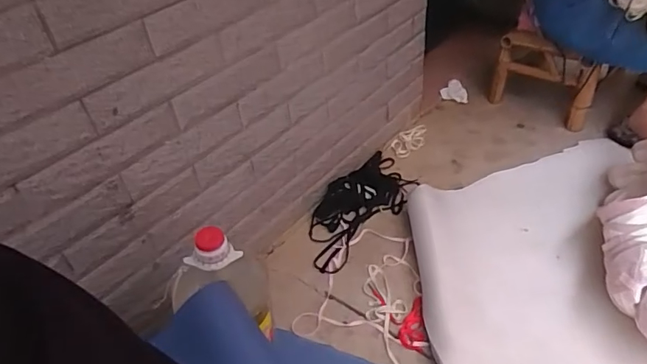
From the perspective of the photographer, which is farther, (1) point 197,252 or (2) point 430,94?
(2) point 430,94

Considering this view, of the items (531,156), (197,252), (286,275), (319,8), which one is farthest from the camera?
(531,156)

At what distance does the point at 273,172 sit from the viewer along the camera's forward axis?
3.264 feet

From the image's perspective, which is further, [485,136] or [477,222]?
[485,136]

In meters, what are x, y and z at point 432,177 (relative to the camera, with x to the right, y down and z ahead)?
(0.297, -0.013, 1.265)

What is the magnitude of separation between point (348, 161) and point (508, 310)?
523mm

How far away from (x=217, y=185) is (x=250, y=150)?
95mm

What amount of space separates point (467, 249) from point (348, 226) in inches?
11.20

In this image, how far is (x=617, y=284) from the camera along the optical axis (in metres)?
0.855

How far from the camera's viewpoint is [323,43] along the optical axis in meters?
0.977

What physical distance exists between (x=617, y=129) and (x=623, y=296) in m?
0.646

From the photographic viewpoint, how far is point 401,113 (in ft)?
4.416

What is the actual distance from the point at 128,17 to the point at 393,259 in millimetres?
725

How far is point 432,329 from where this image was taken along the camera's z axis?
914 millimetres

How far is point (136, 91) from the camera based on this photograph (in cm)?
67.1

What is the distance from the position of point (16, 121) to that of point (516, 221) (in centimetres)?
101.5

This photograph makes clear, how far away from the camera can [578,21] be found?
115.5 centimetres

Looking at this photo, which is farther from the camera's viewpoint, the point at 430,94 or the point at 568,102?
the point at 430,94

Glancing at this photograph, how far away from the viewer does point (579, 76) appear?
129.0cm

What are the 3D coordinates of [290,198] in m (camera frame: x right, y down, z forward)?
(-0.076, 0.039, 1.079)

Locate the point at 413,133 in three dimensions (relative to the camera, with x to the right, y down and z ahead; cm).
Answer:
(27.3, -14.6, 139.8)

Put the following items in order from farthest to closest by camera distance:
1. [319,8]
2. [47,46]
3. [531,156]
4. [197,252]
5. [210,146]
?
[531,156], [319,8], [210,146], [197,252], [47,46]

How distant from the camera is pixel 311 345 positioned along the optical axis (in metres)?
0.915
